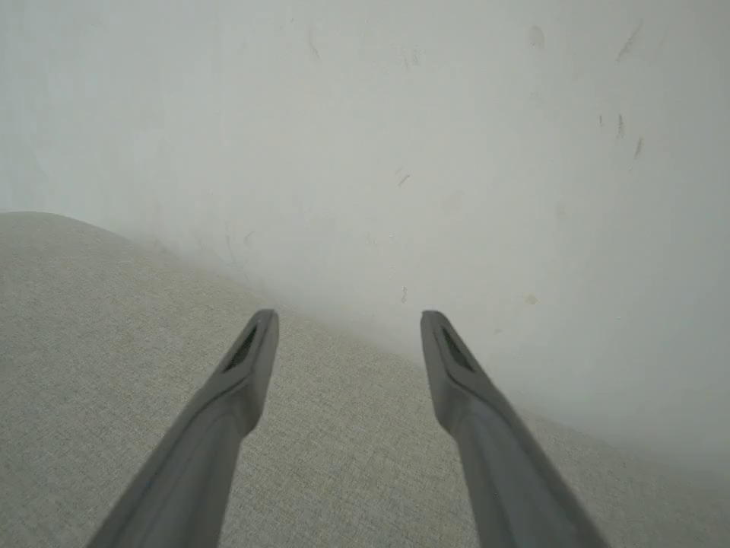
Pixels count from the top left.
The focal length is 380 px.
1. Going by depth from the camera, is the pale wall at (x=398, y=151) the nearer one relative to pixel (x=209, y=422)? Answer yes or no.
No
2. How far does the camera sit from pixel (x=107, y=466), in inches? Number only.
7.3
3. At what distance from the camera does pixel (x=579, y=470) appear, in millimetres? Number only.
247
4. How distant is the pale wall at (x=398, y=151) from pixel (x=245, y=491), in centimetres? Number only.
29.6
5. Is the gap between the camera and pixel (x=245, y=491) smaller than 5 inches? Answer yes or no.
No
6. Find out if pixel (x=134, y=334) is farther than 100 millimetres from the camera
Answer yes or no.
Yes
